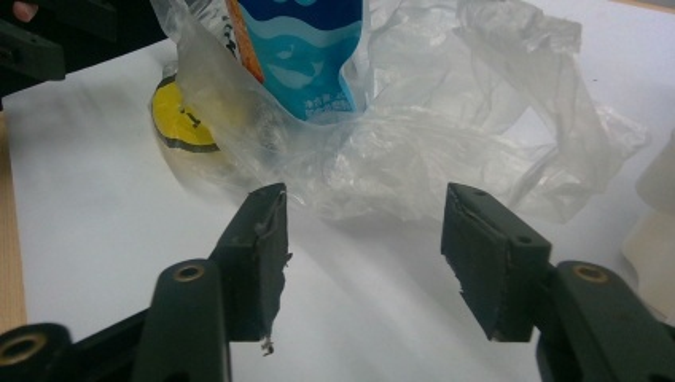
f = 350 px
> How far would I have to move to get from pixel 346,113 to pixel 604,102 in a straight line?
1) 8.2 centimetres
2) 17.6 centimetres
2) 17.6 centimetres
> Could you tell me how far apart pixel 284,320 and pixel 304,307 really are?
1.1 centimetres.
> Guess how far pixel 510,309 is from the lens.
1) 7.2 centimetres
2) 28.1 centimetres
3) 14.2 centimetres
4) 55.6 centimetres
1) 7.2 centimetres
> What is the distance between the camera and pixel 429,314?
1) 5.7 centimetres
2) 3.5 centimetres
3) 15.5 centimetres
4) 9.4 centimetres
3) 15.5 centimetres
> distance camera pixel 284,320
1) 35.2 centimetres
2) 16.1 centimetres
2) 16.1 centimetres
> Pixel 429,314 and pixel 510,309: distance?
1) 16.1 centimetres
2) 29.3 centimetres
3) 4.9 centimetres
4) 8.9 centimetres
4) 8.9 centimetres
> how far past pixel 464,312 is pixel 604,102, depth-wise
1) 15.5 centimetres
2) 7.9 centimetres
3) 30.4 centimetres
2) 7.9 centimetres
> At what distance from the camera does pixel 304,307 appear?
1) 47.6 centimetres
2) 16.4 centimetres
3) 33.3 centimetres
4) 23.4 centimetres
2) 16.4 centimetres
